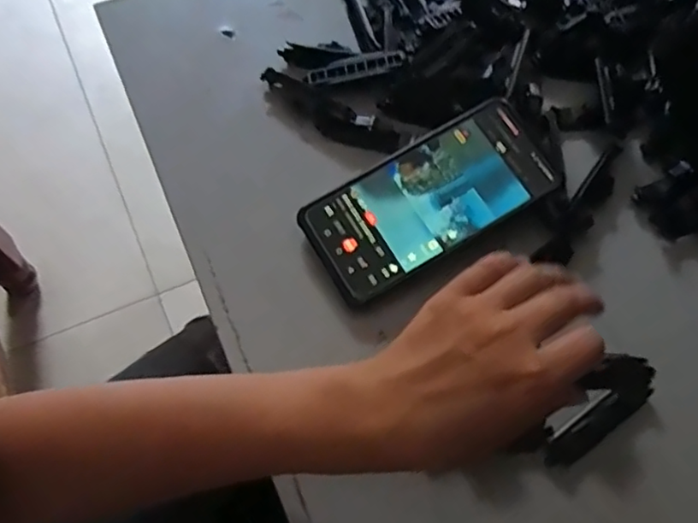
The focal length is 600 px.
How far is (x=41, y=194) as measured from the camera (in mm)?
1250

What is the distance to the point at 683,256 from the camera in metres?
0.425

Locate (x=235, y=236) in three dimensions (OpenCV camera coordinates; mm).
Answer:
(-78, -17, 418)

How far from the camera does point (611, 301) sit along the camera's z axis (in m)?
0.406

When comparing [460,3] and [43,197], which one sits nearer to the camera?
[460,3]

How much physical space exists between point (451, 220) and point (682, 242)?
172mm

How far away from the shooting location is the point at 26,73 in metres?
1.394

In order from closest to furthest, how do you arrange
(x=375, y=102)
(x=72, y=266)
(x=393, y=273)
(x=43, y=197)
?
(x=393, y=273), (x=375, y=102), (x=72, y=266), (x=43, y=197)

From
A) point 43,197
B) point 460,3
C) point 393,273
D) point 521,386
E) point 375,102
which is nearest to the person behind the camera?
point 521,386

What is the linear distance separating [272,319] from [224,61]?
0.226m

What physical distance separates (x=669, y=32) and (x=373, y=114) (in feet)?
0.752

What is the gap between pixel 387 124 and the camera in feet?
1.471

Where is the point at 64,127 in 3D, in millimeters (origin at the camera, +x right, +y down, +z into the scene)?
(-638, -300, 1356)

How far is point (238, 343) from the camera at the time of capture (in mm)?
383

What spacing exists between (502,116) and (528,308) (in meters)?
0.178

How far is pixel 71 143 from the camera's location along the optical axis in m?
1.339

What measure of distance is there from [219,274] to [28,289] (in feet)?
2.351

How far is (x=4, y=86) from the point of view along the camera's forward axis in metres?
1.350

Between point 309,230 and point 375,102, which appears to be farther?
point 375,102

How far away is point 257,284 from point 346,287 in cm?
6.0

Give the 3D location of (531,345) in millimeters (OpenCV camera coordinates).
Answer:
(83, 38, 275)

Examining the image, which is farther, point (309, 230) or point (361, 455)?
point (309, 230)

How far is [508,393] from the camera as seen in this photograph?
0.883ft
